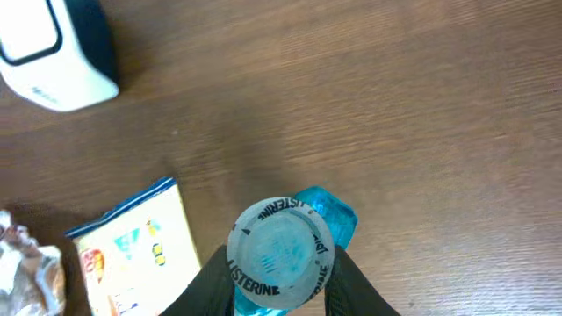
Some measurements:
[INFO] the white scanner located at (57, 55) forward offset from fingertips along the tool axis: 20 cm
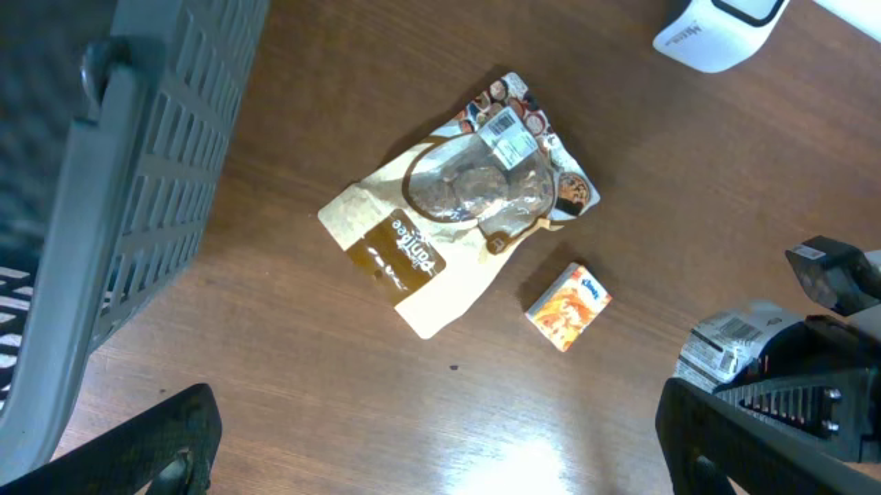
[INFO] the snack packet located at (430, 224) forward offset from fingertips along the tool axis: 31 cm
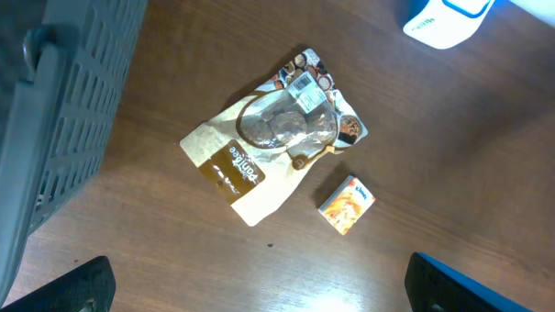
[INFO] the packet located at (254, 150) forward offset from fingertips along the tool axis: 31 cm
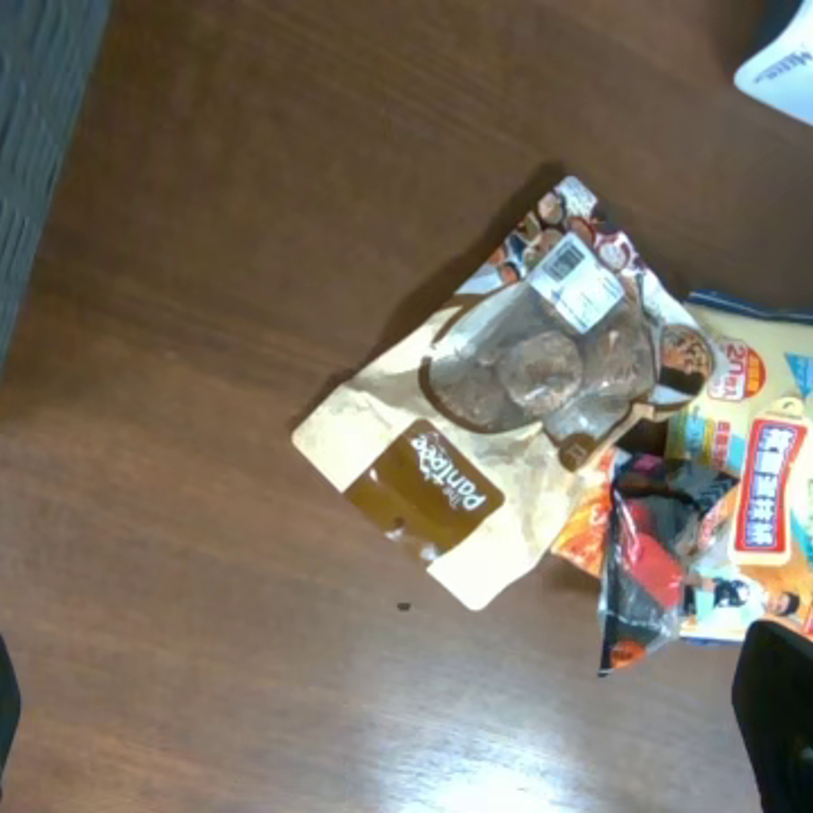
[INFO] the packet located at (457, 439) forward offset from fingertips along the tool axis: 30 cm
